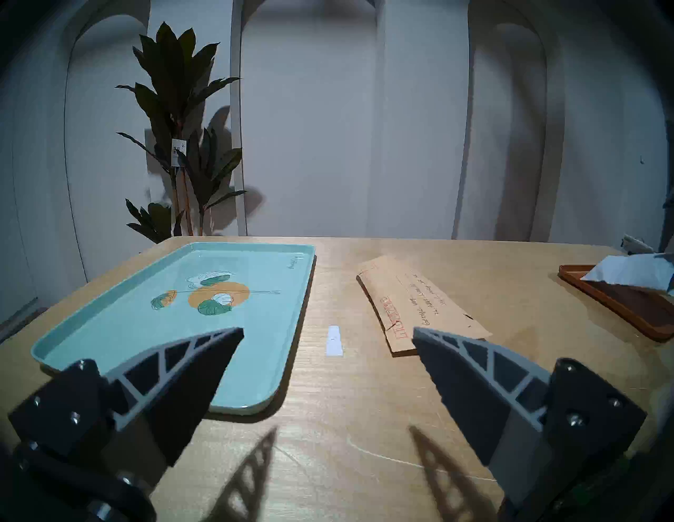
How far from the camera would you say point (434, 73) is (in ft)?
4.123

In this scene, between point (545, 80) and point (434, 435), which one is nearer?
point (434, 435)

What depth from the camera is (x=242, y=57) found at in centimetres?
130.3

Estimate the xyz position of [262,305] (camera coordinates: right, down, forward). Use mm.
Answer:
(-79, 52, 286)

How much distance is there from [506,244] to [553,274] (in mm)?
175

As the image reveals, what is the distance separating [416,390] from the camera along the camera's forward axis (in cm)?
18.4

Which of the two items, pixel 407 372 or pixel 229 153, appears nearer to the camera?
pixel 407 372

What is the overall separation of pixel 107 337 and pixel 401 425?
0.276 metres

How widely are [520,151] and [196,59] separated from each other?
2016 mm

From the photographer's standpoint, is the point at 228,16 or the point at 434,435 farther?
the point at 228,16

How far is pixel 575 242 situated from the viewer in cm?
165.3

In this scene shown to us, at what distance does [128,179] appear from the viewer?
4.759 feet

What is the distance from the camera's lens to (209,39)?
3.594 feet

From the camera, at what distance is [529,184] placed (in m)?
1.689

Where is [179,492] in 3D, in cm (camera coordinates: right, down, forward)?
(-8.2, 12.4, 10.6)

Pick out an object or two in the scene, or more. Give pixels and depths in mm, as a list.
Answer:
- brown kraft envelope (419, 309): 255 mm
- mint-teal tray (109, 321): 243 mm

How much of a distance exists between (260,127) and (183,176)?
0.555 meters

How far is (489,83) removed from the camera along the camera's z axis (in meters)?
1.452
